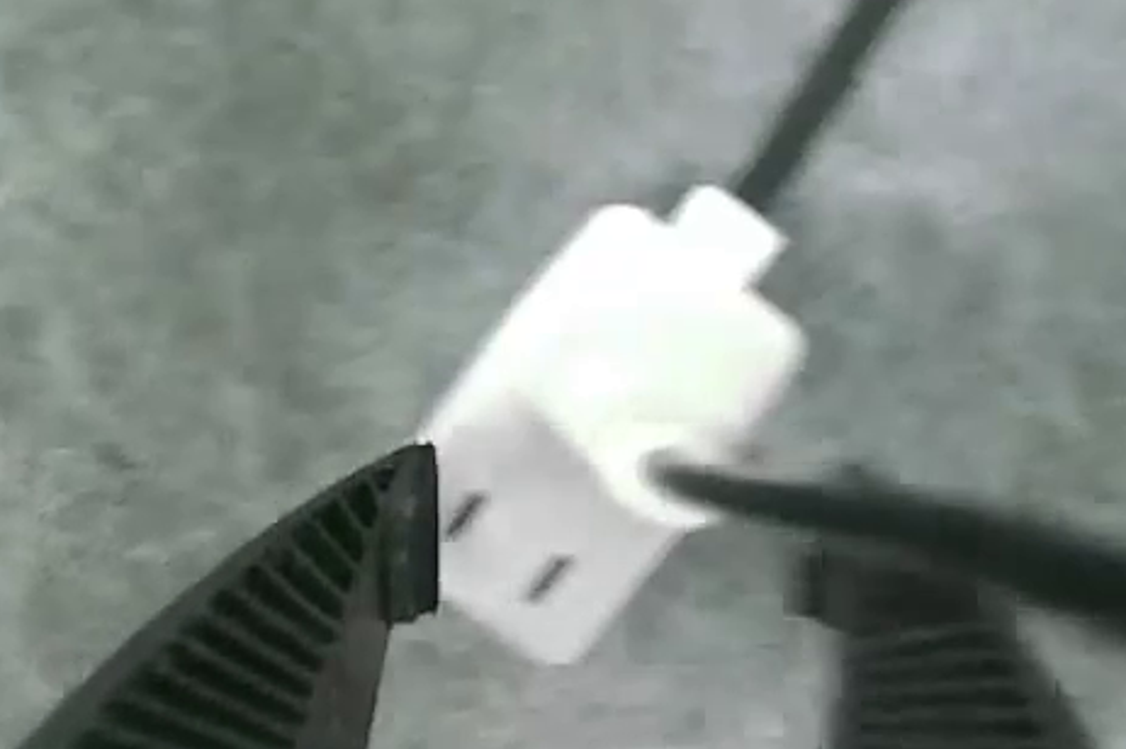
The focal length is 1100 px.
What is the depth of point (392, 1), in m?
0.146
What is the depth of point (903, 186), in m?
0.144
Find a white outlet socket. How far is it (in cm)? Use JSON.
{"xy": [621, 370], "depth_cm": 14.1}
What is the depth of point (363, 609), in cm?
10.7
